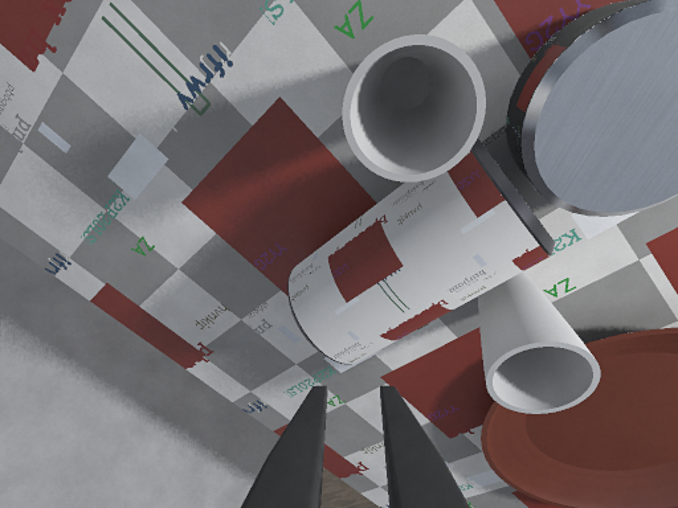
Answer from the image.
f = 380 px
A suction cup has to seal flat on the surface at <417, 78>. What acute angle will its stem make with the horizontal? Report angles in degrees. 90°
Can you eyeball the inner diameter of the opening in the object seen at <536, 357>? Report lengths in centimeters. 4 centimeters
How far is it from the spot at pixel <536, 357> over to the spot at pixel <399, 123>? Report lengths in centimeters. 14 centimeters
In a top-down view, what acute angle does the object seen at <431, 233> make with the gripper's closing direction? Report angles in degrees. 41°
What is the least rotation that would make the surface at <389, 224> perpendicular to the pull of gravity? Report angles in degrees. 61°
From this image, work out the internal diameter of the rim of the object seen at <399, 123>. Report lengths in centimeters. 4 centimeters
